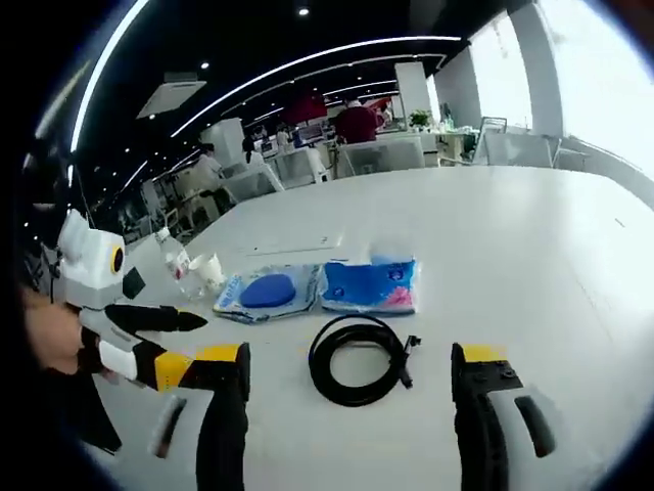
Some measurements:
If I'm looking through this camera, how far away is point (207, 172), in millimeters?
2690 millimeters
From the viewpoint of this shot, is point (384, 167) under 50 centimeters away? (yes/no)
no
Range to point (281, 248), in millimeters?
532 millimeters
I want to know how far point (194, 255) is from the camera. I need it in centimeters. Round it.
67 centimeters
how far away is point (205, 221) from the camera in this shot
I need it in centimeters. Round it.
329 centimeters
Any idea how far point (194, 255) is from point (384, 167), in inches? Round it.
37 inches
